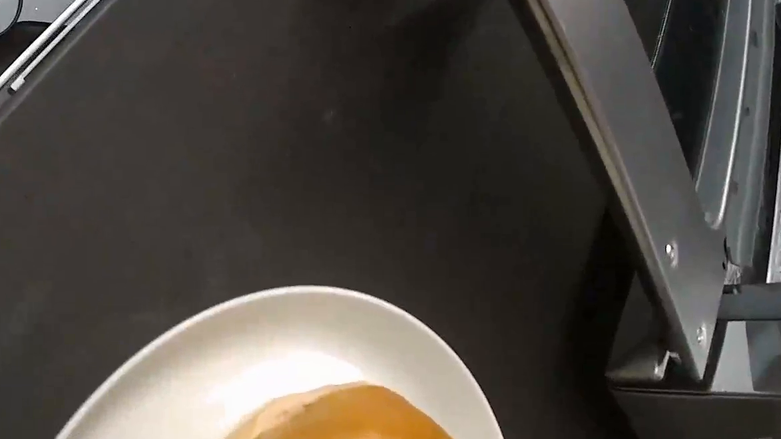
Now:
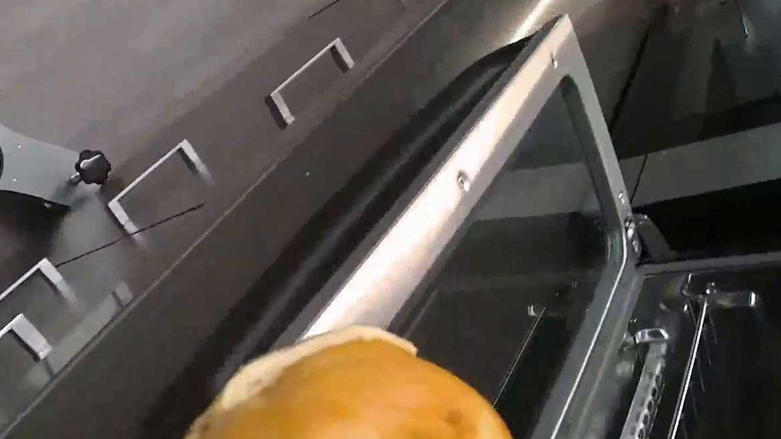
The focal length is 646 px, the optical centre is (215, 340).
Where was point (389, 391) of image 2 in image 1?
moved
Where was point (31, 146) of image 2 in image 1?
out of view
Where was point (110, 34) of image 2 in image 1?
out of view
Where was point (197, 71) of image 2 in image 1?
out of view
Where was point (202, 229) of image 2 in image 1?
out of view
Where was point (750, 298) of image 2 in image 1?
out of view
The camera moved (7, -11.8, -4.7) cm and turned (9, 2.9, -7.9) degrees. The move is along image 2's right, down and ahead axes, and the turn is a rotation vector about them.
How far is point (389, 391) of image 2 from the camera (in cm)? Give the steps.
Match in image 1: it moved, so can't triangulate
Estimated depth ≈ 11.8 cm
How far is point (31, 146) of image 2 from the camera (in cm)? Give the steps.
Match in image 1: out of view, so can't triangulate
Estimated depth ≈ 105.6 cm
